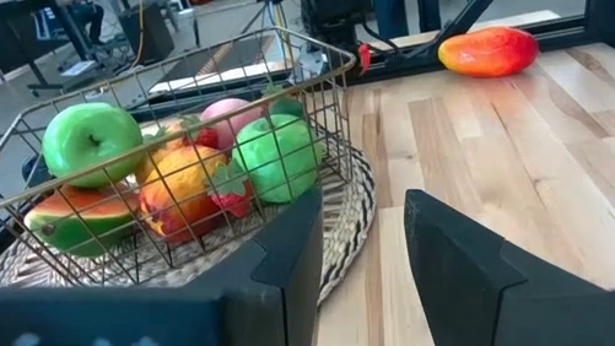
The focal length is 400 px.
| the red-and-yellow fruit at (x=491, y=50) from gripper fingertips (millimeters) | 448 |
